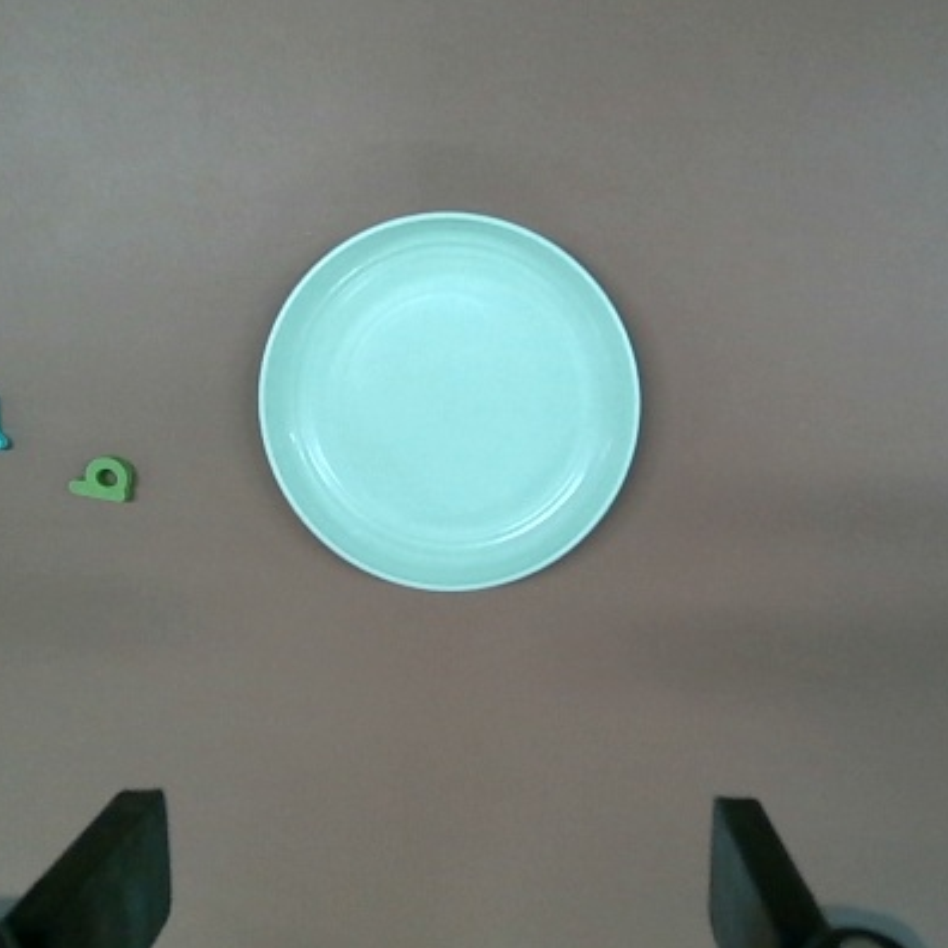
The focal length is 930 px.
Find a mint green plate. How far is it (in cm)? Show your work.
Location: (451, 391)
Opposite edges: (259, 402), (637, 402)
Size in pixels = 637 - 259 = 378 px
Actual size: about 19.8 cm
Distance = focal length * actual size / size in pixels = 930 * 19.8 / 378 = 48.7 cm
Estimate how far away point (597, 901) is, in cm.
57.1
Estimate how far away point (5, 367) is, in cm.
51.2
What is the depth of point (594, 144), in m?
0.481
